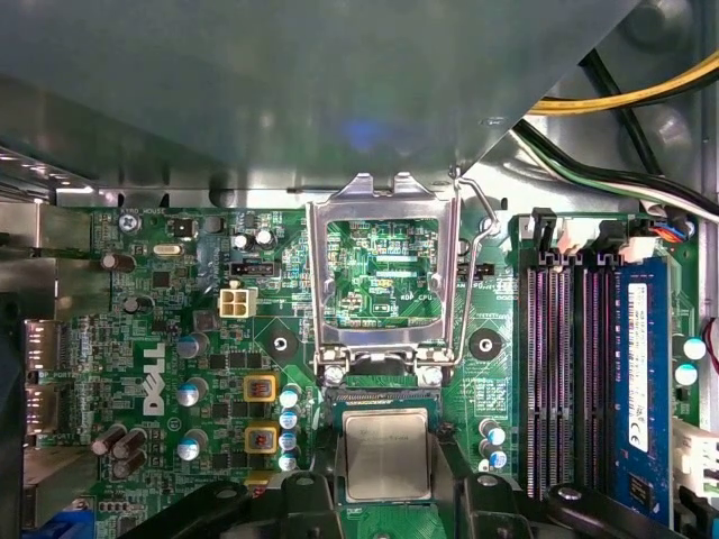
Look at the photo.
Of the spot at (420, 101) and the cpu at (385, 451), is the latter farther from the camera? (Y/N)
Y
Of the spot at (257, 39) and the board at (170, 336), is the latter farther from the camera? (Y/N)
Y
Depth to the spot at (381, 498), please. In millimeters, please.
Estimated at 155 mm.
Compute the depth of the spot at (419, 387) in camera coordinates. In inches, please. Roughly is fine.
Maybe 6 in.
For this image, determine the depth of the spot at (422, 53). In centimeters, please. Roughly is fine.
Maybe 7 cm.
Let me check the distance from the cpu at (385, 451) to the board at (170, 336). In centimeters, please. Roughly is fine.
roughly 9 cm
